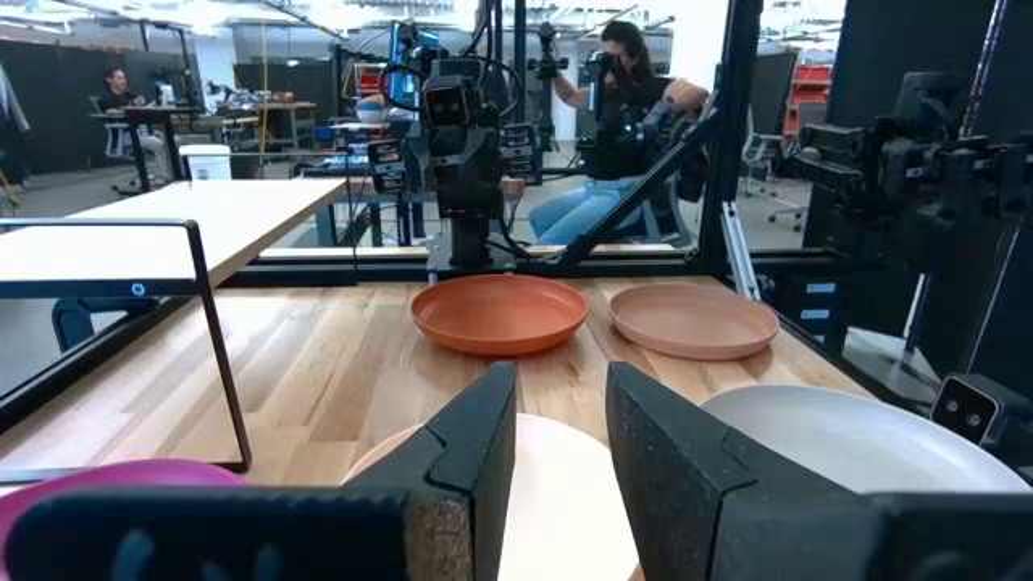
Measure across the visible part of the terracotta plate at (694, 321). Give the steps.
Physical size ≈ 18.1 cm
Opposite edges: (611, 310), (776, 333)
Apparent size = sqrt((776 - 611)^2 + (333 - 310)^2) = 167 px
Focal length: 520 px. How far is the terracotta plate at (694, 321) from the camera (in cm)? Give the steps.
Depth = focal length * physical size / apparent size = 520 * 18.1 / 167 = 56.4 cm
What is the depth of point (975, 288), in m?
1.989
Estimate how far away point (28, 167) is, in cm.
435.0
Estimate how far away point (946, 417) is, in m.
0.400
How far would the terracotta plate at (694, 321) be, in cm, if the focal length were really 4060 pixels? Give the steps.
Depth = focal length * physical size / apparent size = 4060 * 18.1 / 167 = 440.0 cm
